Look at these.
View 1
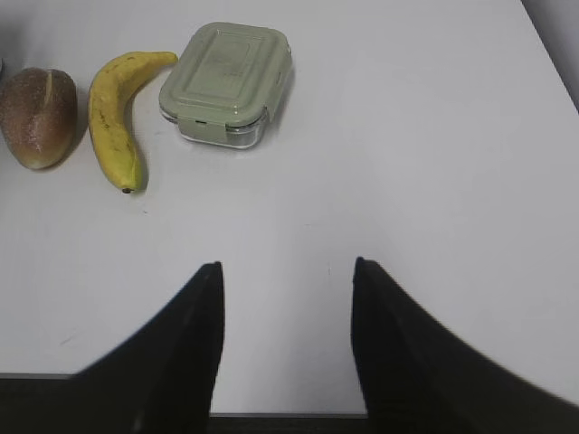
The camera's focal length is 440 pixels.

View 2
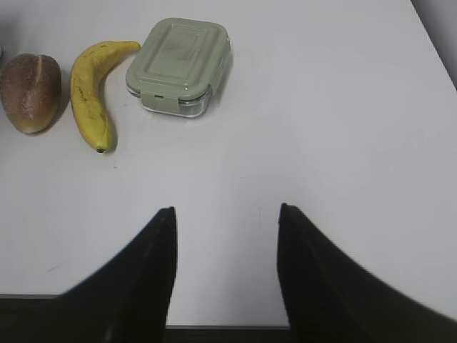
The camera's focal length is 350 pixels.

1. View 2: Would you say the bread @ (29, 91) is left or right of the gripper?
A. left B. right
A. left
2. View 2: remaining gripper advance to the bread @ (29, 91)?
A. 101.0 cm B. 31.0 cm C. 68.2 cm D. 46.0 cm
B. 31.0 cm
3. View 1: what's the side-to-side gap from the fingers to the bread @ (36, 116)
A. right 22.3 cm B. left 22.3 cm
B. left 22.3 cm
